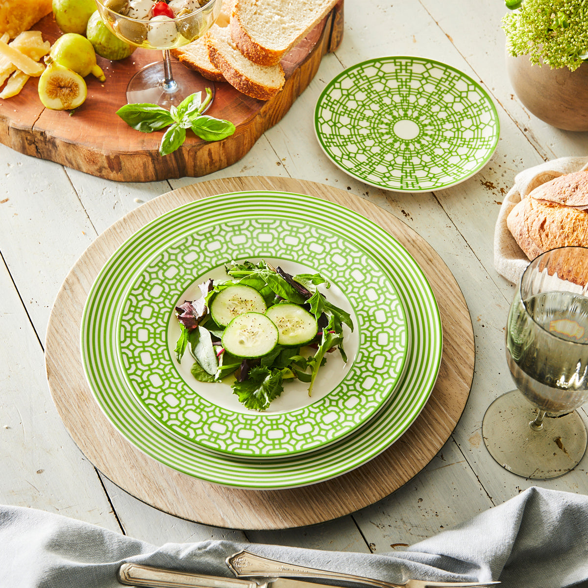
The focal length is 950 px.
### How far is the green patterned dinner plate seen at (336, 253) from where the picture was taken in centimetres? Digits only.
75.3

### Estimate the camera's range to the green fig seen at (76, 55). (Unit: centimetres) Digits only.
86.4

### is the round wooden charger seen at (239, 500) more distant from the lens than the bread slice seen at (242, 67)
Answer yes or no.
no

### closer to camera: point (385, 393) or the small green canapé plate seen at (406, 124)?
point (385, 393)

### Give me the range from the camera to point (458, 32). (Unit: centimetres) Digits only.
98.0

### Give me the range from the camera to point (34, 496). (Unit: centimetres) Digits only.
69.2

### Quick one: depth of the basil sprig seen at (176, 121) in centimetres? Digits only.
82.5

